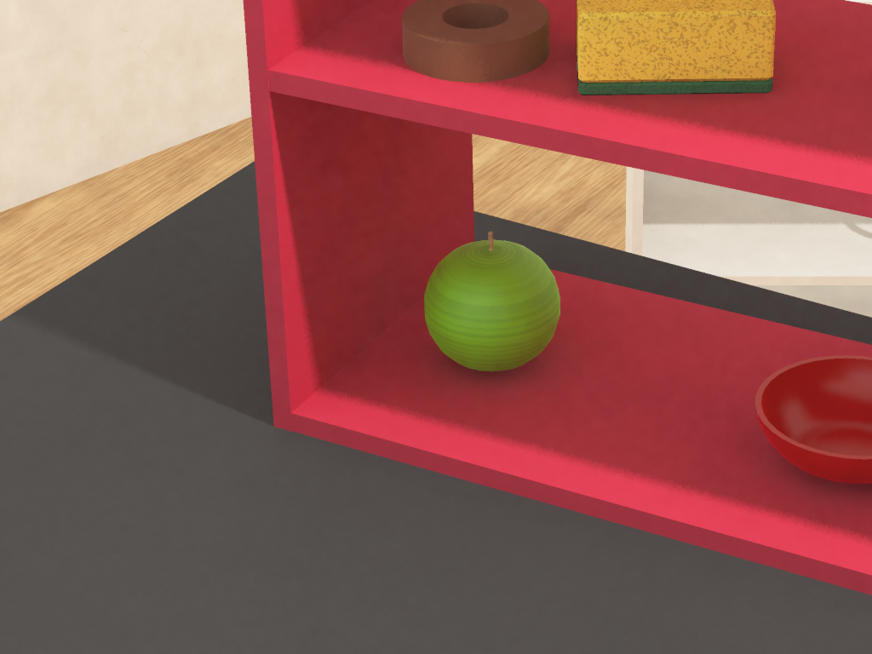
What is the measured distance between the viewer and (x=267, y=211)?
1.183 meters

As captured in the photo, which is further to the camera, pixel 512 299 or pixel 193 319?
pixel 193 319

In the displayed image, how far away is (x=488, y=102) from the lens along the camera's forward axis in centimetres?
110.3

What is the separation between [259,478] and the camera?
1206 mm

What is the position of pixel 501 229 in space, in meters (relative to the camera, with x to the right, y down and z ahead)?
(0.040, -0.058, 1.435)

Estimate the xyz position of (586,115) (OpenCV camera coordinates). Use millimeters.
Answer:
(68, -96, 1088)

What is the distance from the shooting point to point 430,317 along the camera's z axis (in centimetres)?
124.9

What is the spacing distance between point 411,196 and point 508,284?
0.332ft

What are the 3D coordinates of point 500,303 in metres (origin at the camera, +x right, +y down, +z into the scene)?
(0.033, -0.012, 1.228)

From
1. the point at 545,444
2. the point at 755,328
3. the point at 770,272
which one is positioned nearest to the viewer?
the point at 545,444

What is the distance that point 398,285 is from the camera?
131.2 centimetres

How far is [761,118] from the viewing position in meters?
1.079

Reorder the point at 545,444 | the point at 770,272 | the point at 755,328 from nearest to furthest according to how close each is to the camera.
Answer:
the point at 545,444 < the point at 755,328 < the point at 770,272

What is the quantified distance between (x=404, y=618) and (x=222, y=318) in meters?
0.304

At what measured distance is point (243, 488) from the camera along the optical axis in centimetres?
119.8

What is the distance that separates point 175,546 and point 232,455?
0.272ft

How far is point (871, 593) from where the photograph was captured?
1.106 m

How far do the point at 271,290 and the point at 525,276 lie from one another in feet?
0.436

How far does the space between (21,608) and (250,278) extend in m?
0.328

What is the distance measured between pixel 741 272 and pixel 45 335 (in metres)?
1.045

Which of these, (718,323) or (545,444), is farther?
(718,323)

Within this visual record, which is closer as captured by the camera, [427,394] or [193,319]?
[427,394]

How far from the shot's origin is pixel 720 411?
1.228 meters
